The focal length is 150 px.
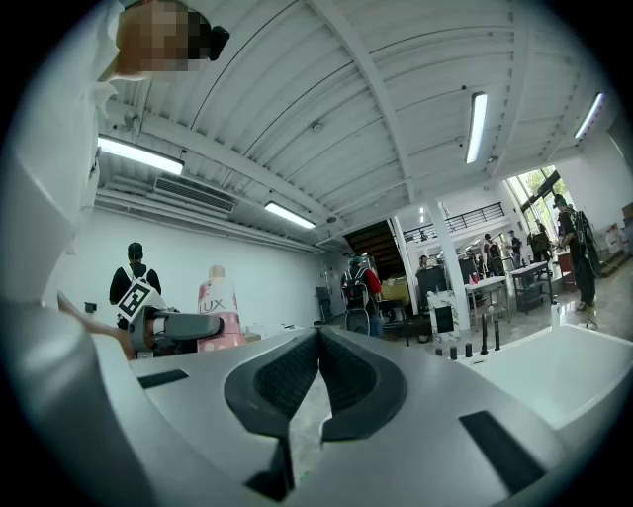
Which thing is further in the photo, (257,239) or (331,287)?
(331,287)

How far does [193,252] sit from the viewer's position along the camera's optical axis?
2.257 metres

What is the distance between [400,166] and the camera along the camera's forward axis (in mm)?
2124

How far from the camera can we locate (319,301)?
14.823 ft

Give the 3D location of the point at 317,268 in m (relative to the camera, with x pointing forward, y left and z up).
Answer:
(5.098, 0.031, -0.524)

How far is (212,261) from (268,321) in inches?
68.48

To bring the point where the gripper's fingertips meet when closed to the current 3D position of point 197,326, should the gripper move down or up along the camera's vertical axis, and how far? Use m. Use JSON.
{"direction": "down", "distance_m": 0.039}

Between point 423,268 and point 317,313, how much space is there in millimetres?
3216

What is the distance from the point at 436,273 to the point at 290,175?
3409mm

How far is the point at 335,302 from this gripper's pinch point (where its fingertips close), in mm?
5356

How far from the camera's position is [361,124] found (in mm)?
1429

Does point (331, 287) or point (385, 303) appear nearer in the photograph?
point (385, 303)

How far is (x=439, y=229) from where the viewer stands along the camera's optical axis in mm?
2531

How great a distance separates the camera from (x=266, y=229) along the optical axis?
3.648m

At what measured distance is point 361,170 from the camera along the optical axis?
86.95 inches

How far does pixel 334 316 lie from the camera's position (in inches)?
192.25

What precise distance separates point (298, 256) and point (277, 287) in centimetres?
124.9

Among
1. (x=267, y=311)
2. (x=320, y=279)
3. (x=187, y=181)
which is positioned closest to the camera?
(x=187, y=181)

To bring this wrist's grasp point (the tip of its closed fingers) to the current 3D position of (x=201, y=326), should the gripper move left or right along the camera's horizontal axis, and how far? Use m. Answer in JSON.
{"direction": "left", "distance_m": 0.142}

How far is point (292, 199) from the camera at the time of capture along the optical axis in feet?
8.772

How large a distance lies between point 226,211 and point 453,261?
13.863ft

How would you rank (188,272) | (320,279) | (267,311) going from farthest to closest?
1. (320,279)
2. (267,311)
3. (188,272)

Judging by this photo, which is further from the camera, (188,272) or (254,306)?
(254,306)

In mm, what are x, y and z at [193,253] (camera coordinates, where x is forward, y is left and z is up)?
(2249, 2280, -7)

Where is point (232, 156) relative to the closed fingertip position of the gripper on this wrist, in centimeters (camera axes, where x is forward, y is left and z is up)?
(139.8, 105.2, 124.4)

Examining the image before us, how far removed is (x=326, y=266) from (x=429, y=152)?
14.679ft

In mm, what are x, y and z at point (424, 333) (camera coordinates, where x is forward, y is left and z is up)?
(2391, -2097, -1578)
